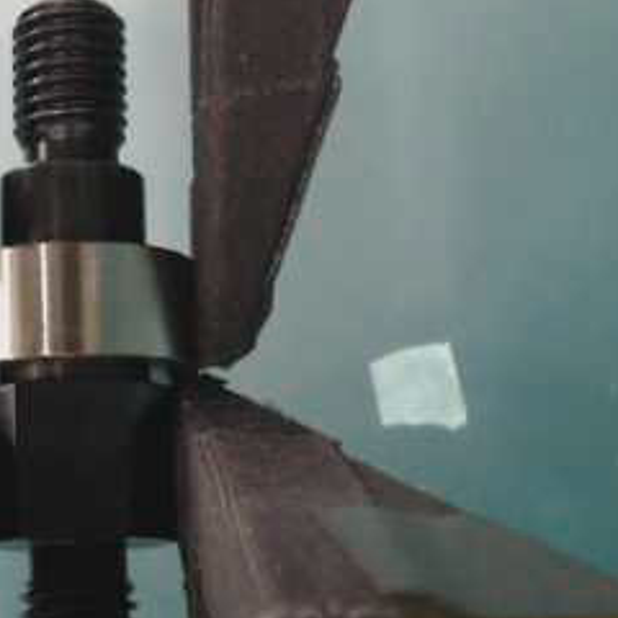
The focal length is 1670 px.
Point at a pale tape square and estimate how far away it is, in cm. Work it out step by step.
Location: (418, 387)
Endpoints: (370, 401), (461, 383)
Apparent size = √((461 − 370)² + (401 − 383)²) = 93 px
Real size ≈ 1.2 cm
Distance = focal length × real size / apparent size = 1670 × 1.2 / 93 = 21.5 cm
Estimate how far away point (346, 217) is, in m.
0.236
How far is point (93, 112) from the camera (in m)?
0.160
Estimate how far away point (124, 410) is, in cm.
15.2
